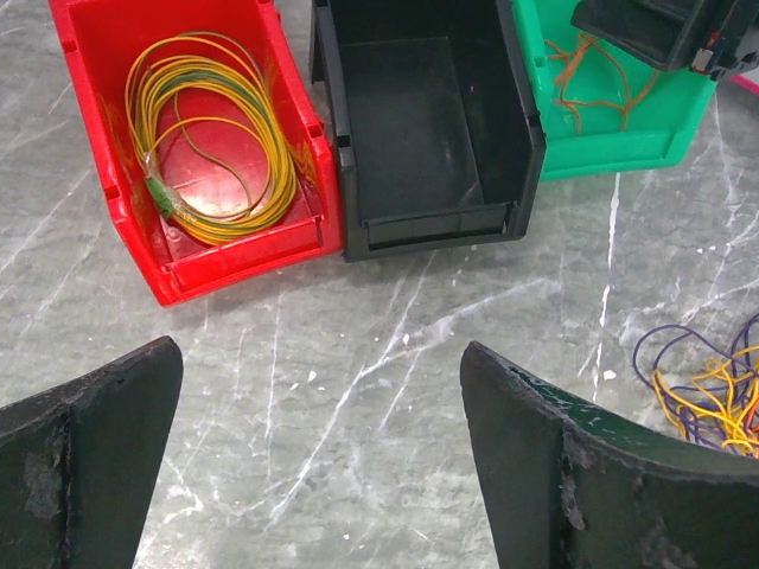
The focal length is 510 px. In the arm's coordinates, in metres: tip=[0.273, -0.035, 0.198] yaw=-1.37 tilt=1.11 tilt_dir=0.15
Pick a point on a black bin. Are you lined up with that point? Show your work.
Black bin: at (416, 59)
Where the gripper would land if lowered straight down: (300, 378)
Gap right in the image ~ 0.080 m
Gap up in the image ~ 0.237 m
Image right, in the arm's axes = (cos(yaw), sin(yaw)) = (cos(-1.37), sin(-1.37)) = (0.199, -0.980)
Image up, in the arm's axes = (-sin(yaw), cos(yaw)) = (0.980, 0.199)
Move = gap right * image right + gap up * image up = 0.080 * (0.199, -0.980) + 0.237 * (0.980, 0.199) = (0.248, -0.031) m
New position = tip + move = (0.273, -0.035) + (0.248, -0.031) = (0.521, -0.066) m
Length of the move = sqrt(0.248**2 + (-0.031)**2) = 0.250 m
Lined up (within 0.02 m)? 0.250 >= 0.02, so no
